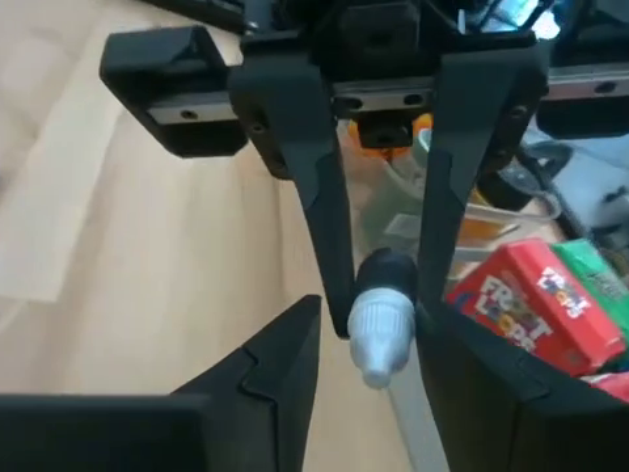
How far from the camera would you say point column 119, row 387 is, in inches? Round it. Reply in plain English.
Looks like 9 inches.
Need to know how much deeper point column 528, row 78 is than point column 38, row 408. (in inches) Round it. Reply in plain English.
Around 3 inches, I think.
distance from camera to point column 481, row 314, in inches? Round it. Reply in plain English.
That's 10 inches.
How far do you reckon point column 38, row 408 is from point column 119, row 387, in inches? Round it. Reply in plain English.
~9 inches
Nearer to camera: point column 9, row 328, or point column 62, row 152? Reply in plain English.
Point column 9, row 328 sits closer.
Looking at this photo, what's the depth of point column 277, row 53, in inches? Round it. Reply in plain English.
Close to 5 inches.
